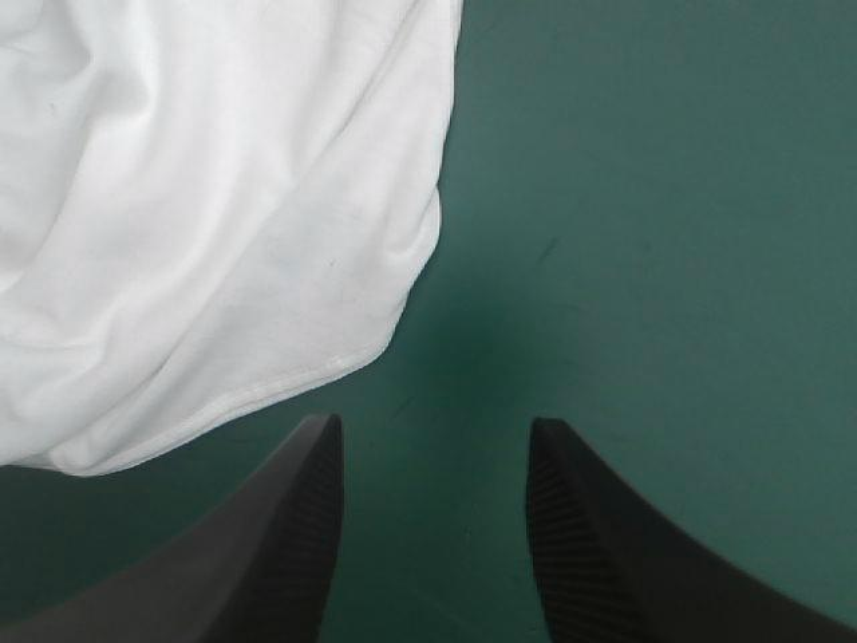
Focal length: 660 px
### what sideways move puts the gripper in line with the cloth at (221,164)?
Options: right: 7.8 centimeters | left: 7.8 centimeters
left: 7.8 centimeters

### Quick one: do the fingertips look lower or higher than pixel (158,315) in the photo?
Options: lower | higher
lower

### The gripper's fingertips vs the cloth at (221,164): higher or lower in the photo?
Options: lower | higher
lower

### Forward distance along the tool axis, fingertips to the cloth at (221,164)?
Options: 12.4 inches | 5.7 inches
5.7 inches

